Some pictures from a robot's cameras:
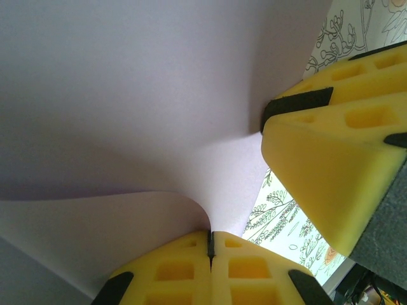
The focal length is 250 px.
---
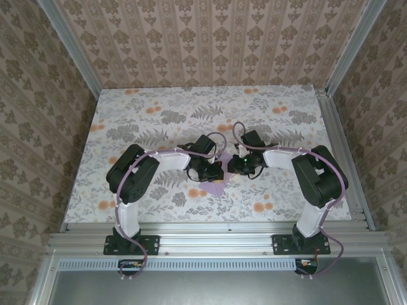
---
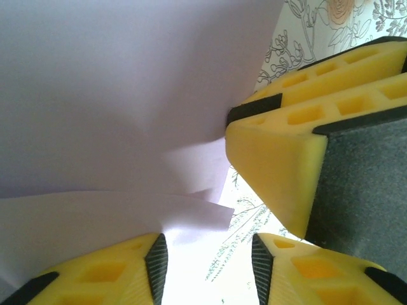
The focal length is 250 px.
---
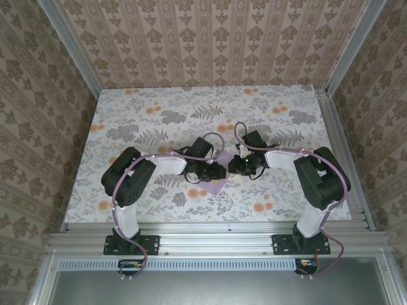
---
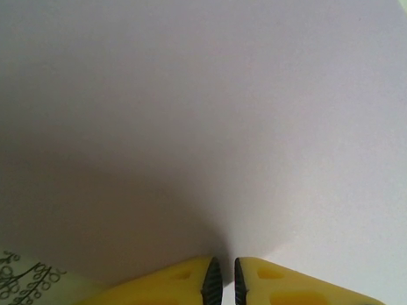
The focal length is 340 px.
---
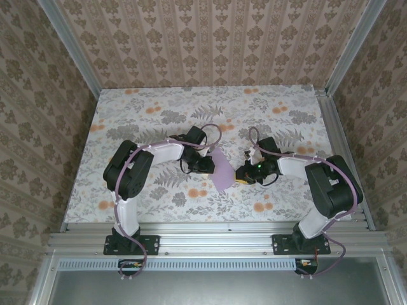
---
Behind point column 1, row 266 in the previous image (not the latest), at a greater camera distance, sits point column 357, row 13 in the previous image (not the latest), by 2.4 centimetres.
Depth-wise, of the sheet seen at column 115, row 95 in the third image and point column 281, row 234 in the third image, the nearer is the sheet seen at column 115, row 95 in the third image.
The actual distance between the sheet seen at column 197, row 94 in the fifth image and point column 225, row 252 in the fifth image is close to 4.4 centimetres.
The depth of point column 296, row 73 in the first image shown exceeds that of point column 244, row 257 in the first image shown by 2.4 centimetres.
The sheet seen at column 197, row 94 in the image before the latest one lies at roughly 7.5 centimetres from the camera.
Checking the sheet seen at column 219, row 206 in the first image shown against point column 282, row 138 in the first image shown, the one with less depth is point column 282, row 138 in the first image shown.
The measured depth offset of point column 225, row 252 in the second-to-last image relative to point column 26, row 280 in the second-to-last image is 2.3 centimetres.
